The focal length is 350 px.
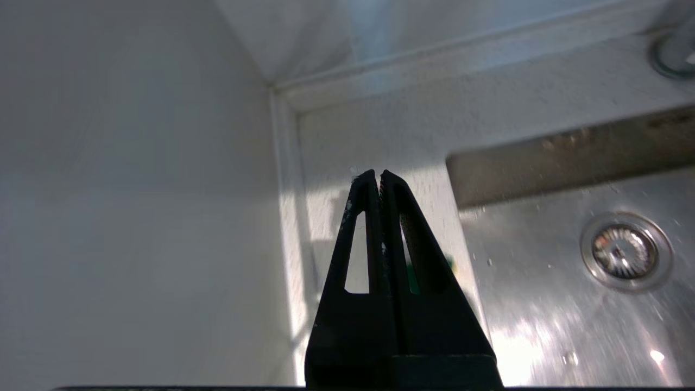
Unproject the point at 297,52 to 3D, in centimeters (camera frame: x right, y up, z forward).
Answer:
(-5.5, 16.5, 38.7)

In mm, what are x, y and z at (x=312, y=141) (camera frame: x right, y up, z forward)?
(-43, 73, 428)

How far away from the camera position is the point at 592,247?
524 mm

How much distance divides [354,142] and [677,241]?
47.3 centimetres

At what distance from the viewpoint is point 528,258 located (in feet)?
1.748

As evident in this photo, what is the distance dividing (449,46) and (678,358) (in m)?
0.494

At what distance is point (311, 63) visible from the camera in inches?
15.80

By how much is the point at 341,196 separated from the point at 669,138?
397mm

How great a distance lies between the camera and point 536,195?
53.8 centimetres

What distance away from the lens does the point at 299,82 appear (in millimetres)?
424

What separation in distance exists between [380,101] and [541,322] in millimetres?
380

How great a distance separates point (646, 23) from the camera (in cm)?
38.7

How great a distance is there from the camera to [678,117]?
14.79 inches

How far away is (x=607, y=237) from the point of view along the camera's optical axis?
20.57 inches

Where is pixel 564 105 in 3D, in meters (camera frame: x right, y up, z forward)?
(0.235, 0.105, 0.382)

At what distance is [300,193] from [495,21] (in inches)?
11.10

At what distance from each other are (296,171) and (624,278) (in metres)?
0.488

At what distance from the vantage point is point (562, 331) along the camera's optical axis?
0.490m
